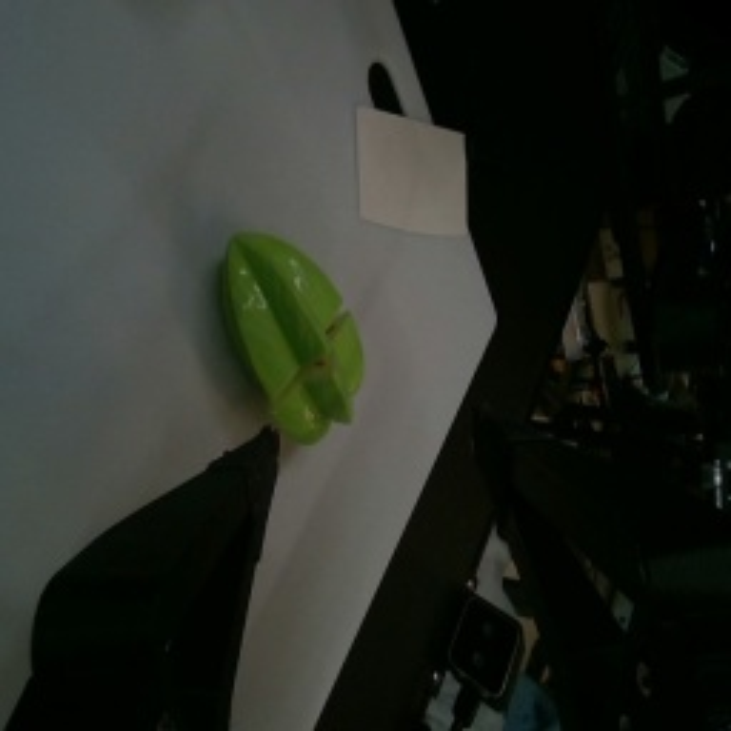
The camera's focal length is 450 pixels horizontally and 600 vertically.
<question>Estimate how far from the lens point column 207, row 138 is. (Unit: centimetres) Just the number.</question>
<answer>22.6</answer>
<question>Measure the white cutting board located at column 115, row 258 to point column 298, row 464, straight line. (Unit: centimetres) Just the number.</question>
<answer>12.2</answer>
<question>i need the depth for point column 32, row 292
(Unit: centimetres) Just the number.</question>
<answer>17.8</answer>
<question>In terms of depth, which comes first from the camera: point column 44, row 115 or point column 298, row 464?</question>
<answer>point column 44, row 115</answer>
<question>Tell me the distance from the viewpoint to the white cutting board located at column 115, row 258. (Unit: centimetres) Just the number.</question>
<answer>19.8</answer>
